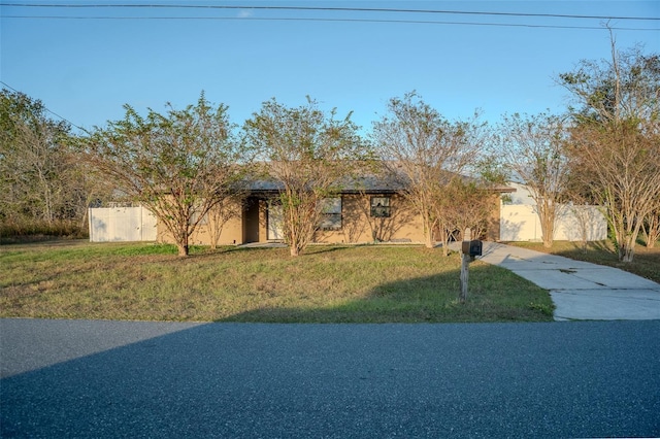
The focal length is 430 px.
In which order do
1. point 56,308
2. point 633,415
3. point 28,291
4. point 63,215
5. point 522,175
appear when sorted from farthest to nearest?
1. point 63,215
2. point 522,175
3. point 28,291
4. point 56,308
5. point 633,415

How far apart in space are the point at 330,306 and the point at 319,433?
4.35 meters

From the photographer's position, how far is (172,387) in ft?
12.2

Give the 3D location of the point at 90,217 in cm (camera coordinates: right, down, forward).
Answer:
(-1243, -8, 2239)

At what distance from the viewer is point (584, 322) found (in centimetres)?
621

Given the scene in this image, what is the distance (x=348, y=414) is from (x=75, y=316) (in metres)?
5.14

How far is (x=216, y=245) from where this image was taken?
17156mm

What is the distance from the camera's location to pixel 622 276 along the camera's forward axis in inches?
400

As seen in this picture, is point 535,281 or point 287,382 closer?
point 287,382

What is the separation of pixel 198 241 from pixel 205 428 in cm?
1610

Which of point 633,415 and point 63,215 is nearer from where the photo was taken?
point 633,415

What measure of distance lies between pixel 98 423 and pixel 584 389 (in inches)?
153

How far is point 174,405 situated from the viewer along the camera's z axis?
133 inches

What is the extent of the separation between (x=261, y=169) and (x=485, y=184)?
300 inches

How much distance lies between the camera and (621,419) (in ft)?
10.3

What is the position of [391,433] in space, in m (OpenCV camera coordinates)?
(0.42, 1.46, 2.94)

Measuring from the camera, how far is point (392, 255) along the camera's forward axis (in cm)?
1374

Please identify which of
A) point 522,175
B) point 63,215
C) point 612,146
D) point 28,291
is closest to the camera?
point 28,291

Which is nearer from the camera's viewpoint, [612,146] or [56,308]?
[56,308]

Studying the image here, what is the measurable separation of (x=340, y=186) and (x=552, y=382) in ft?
33.4

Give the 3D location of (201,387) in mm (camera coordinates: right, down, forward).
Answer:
(-1100, 1445, 3703)

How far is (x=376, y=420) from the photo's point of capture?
312cm

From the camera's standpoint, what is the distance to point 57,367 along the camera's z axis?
13.9 feet
